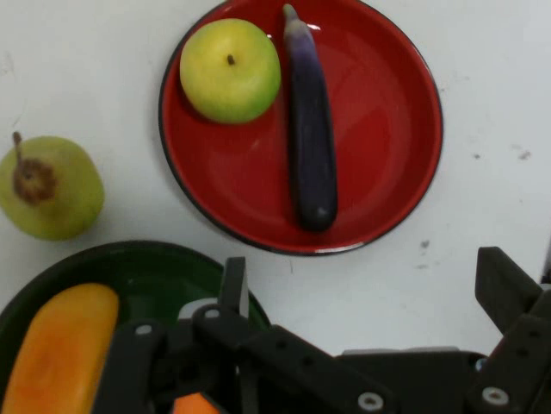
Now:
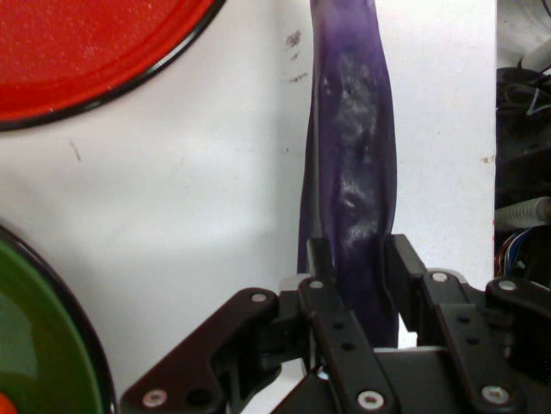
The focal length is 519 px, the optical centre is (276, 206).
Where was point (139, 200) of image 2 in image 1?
[314, 305]
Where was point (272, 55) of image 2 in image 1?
[410, 249]
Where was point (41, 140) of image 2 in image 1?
[276, 254]
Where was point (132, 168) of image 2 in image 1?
[316, 286]
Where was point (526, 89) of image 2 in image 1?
out of view
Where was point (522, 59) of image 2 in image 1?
out of view
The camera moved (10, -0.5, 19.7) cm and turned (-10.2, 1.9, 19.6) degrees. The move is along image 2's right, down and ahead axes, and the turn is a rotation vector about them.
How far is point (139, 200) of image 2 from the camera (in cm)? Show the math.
Same point in image 1: (314, 305)
Lens distortion: small
With the camera's turn undone = (314, 305) rotated by (10.2, -1.9, -19.6) degrees = (311, 198)
Disparity in x = 311 − 139 = 172 px
Pixels from centre = 311 − 276 = 35 px
Depth = (focal length × move right − pixels from centre × move ahead) / disparity = (519 × 10 − 35 × 19.7) / 172 = (5190 − 689.5) / 172 = 4500.5 / 172 = 26.2 cm
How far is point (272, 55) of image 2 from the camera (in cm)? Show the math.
Same point in image 1: (410, 249)
Lens distortion: small
With the camera's turn undone = (410, 249) rotated by (10.2, -1.9, -19.6) degrees = (384, 113)
Disparity in x = 384 − 272 = 112 px
Pixels from centre = 384 − 276 = 108 px
Depth = (focal length × move right − pixels from centre × move ahead) / disparity = (519 × 10 − 108 × 19.7) / 112 = (5190 − 2127.6) / 112 = 3062.4 / 112 = 27.3 cm
